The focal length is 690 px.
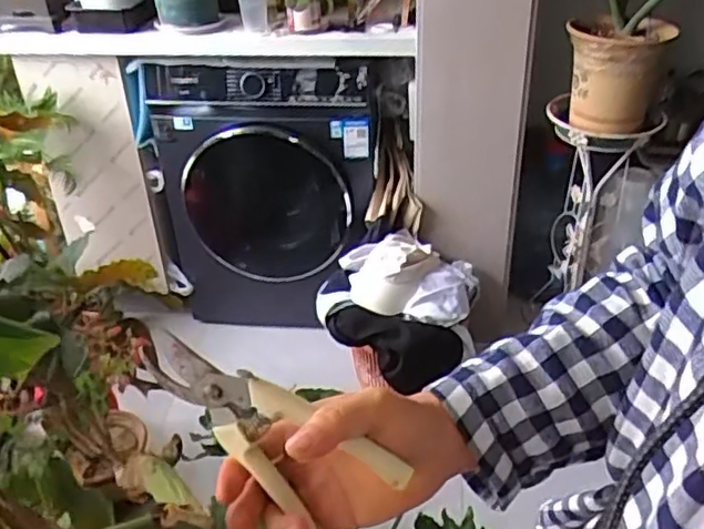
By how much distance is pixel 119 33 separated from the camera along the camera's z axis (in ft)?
5.57

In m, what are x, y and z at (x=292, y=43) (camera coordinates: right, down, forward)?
(-0.148, -0.548, 1.716)

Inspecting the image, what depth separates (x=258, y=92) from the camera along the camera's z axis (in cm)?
177.8

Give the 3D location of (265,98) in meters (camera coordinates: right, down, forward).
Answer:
(-0.221, -0.427, 1.779)

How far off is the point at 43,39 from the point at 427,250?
1.10m

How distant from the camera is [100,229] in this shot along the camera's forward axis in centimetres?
211.6

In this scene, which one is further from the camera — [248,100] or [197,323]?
[197,323]

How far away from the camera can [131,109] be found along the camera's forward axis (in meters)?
1.85

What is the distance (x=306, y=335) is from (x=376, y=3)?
1018 millimetres

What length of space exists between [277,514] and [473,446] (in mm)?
126

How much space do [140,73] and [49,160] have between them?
347mm

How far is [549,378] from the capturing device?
44.0cm

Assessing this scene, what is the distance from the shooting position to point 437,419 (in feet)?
1.36

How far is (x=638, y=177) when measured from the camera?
1.97 metres

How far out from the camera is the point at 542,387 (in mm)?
437

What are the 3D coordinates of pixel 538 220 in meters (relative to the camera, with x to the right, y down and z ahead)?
(0.551, -0.131, 2.019)

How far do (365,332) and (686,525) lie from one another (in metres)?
1.36

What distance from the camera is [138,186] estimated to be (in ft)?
6.82

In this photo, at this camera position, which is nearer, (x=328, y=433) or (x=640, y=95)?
(x=328, y=433)

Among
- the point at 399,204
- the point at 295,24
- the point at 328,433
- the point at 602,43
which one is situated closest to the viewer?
the point at 328,433

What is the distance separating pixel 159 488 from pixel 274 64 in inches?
56.38

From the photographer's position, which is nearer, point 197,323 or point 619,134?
point 619,134

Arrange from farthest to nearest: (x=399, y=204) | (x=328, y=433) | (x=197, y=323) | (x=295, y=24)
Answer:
1. (x=197, y=323)
2. (x=399, y=204)
3. (x=295, y=24)
4. (x=328, y=433)
